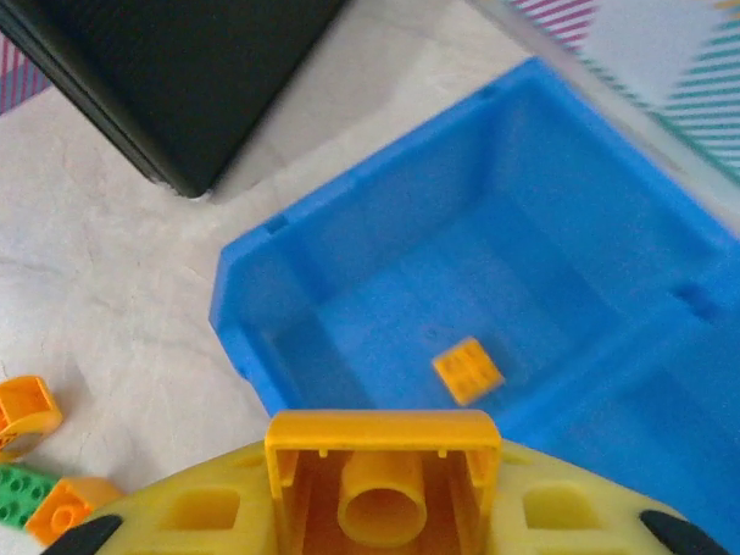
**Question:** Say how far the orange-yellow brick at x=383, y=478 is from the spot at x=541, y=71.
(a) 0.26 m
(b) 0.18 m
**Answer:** (a) 0.26 m

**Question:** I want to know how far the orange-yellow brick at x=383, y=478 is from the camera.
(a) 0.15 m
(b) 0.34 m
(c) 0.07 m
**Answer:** (c) 0.07 m

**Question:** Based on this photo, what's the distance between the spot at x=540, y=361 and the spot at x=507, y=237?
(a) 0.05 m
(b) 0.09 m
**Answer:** (b) 0.09 m

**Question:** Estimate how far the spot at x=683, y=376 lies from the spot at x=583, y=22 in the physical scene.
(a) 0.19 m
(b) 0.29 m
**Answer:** (b) 0.29 m

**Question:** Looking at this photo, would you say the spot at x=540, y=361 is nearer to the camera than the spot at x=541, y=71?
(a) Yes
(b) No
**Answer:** (b) No

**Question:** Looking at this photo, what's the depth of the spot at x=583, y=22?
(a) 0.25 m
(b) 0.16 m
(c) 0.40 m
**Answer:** (c) 0.40 m

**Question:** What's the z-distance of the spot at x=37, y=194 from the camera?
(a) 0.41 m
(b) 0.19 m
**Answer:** (a) 0.41 m

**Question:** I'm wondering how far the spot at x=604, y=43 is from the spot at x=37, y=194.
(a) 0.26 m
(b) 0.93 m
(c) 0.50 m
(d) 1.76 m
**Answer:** (c) 0.50 m

